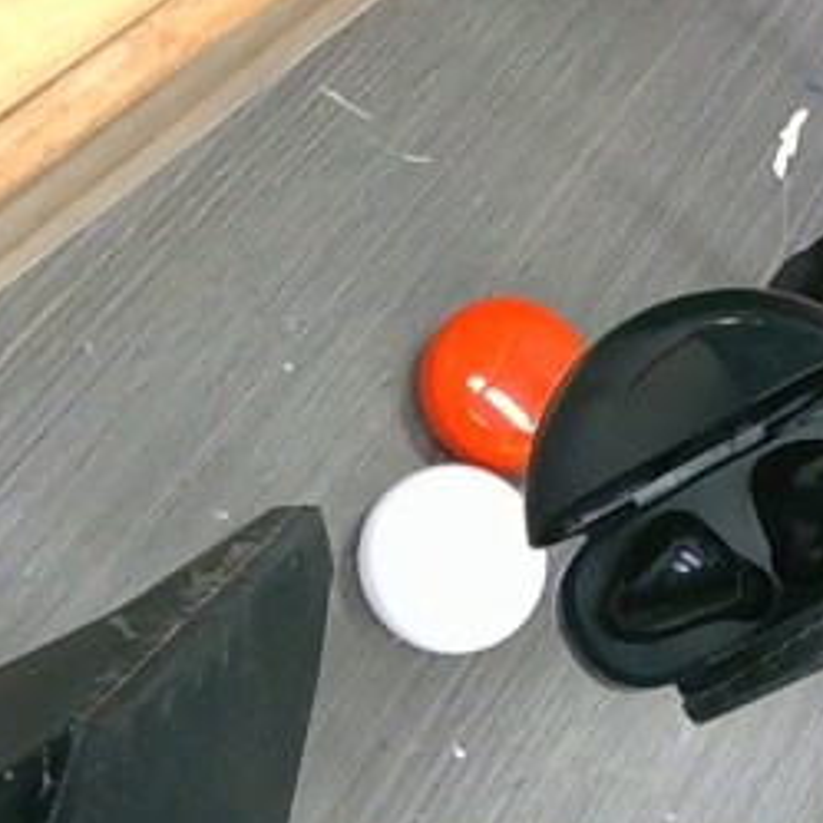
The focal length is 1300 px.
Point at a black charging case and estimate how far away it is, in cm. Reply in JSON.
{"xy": [659, 428], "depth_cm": 14.1}
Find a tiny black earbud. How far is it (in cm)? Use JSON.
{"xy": [682, 583], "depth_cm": 14.8}
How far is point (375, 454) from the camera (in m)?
0.351
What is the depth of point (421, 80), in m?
0.394
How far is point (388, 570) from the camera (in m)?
0.326
